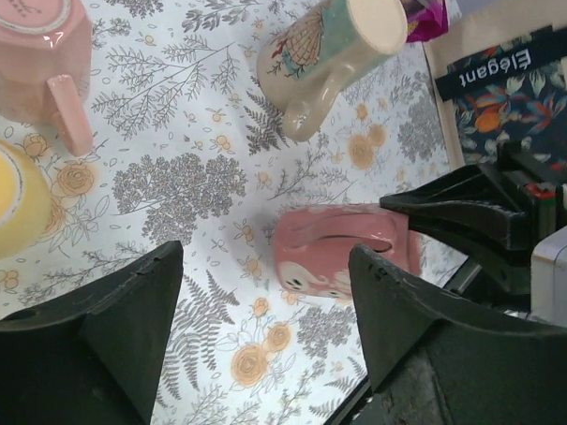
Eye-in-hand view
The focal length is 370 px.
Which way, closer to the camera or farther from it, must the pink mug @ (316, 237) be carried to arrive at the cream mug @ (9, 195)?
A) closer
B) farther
A) closer
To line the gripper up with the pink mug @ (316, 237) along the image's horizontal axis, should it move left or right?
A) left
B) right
B) right
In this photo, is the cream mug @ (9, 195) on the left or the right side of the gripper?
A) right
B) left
B) left
